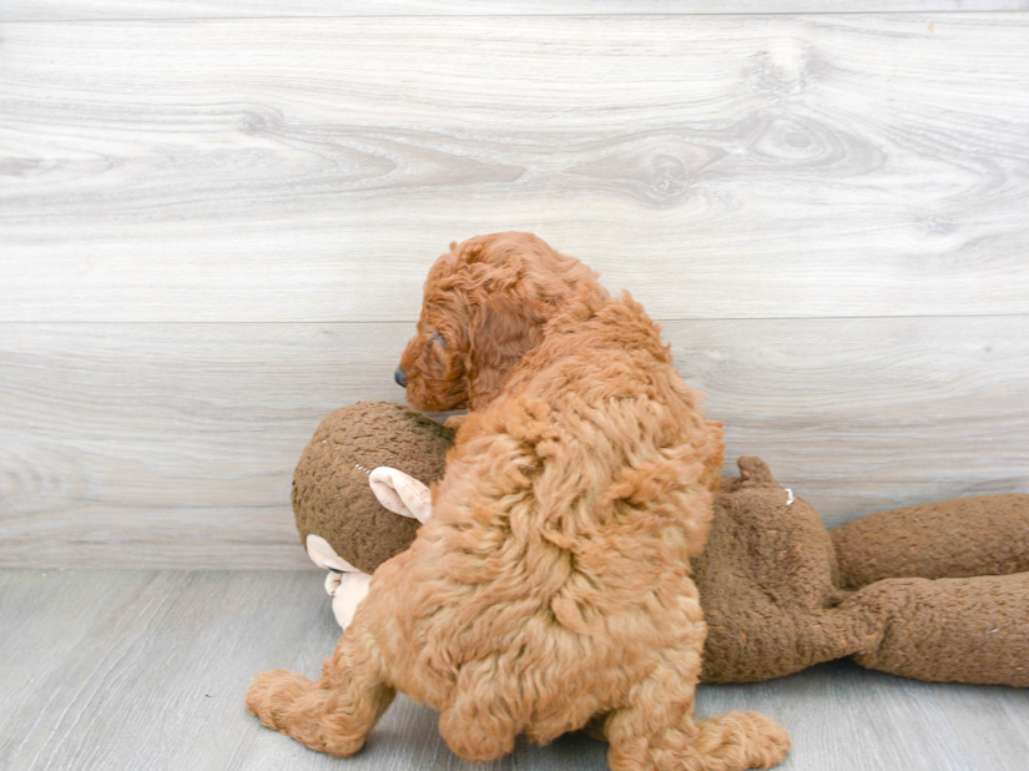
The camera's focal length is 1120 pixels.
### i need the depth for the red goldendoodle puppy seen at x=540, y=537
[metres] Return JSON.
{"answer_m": 0.679}

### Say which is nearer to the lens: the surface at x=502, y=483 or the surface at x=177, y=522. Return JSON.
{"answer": "surface at x=502, y=483"}

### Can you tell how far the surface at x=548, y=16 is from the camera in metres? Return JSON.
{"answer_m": 0.867}

